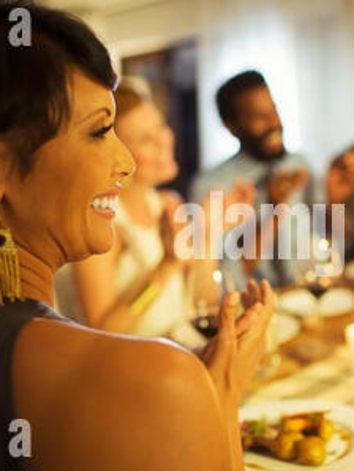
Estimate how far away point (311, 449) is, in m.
0.91
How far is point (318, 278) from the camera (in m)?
1.56
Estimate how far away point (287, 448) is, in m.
0.93
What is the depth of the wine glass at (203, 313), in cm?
127.1
